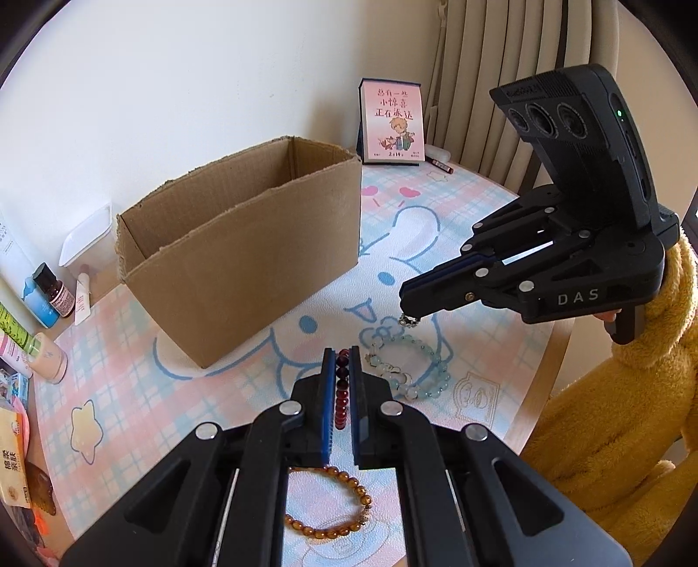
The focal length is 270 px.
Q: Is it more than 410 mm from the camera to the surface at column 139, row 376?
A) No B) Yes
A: A)
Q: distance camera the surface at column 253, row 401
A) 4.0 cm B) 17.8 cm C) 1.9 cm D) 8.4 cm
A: B)
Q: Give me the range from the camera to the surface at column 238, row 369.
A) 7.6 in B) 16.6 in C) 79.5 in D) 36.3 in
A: A)
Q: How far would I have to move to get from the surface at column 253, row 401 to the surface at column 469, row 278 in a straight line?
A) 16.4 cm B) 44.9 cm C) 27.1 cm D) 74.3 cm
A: A)
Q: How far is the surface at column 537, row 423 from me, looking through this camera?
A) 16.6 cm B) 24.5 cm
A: A)
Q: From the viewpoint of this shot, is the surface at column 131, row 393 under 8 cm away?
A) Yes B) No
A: B)
